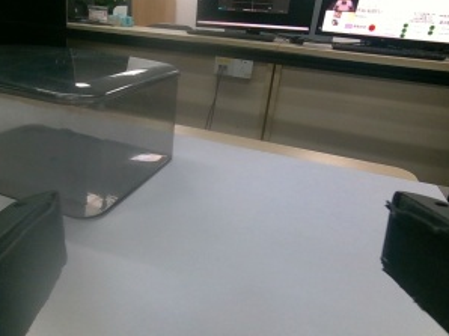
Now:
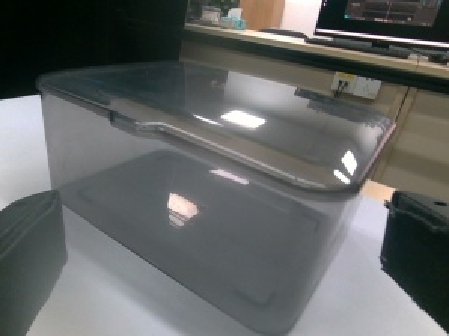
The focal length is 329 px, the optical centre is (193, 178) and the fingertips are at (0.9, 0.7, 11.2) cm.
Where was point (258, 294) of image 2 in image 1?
[77, 197]
